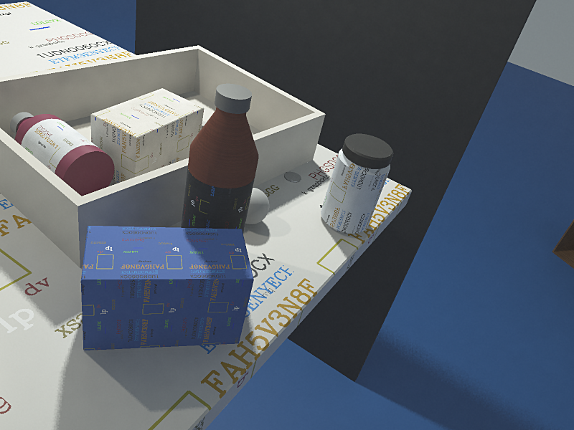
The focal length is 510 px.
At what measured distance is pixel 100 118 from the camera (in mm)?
576

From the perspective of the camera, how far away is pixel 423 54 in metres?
0.96

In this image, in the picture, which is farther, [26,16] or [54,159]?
[26,16]

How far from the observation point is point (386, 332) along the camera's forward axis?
161.7cm

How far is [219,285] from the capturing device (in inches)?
16.15

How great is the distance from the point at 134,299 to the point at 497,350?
1532 mm

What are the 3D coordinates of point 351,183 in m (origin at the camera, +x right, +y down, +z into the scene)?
(0.073, -0.036, 0.583)

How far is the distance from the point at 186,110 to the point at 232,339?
30.8cm

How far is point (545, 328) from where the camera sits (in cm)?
179.0

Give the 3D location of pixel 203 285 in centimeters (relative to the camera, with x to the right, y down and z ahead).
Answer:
(-6.6, 5.6, 40.6)

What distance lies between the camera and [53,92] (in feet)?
2.16

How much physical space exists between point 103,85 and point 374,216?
1.355 ft

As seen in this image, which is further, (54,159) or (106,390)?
(54,159)

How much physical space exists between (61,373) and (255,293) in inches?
7.49

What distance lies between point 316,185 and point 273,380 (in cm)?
84.2

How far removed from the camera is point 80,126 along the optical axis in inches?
27.30

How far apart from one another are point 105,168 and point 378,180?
304 mm

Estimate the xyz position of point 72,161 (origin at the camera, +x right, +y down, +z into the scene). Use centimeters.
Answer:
(-22.1, -5.5, 52.8)

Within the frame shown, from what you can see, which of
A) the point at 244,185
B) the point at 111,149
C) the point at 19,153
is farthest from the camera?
the point at 111,149

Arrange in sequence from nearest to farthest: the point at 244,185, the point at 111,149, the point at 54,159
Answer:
the point at 244,185
the point at 54,159
the point at 111,149

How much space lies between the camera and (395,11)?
0.96m

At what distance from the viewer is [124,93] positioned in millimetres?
747
